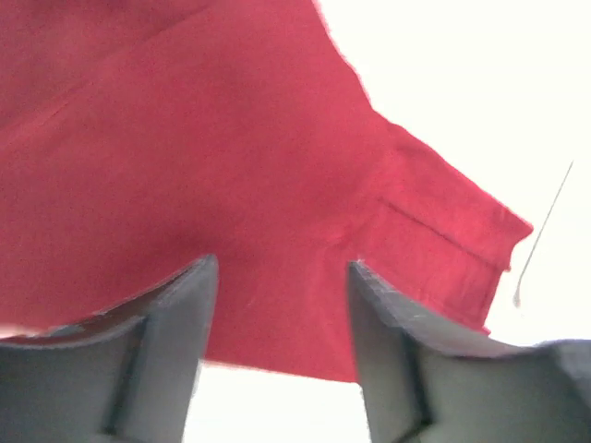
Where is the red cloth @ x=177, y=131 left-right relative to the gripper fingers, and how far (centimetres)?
left by 7.2 cm
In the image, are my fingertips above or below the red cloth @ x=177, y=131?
below
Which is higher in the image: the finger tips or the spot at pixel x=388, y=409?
the finger tips
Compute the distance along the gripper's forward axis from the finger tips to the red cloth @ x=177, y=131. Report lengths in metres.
0.114 m
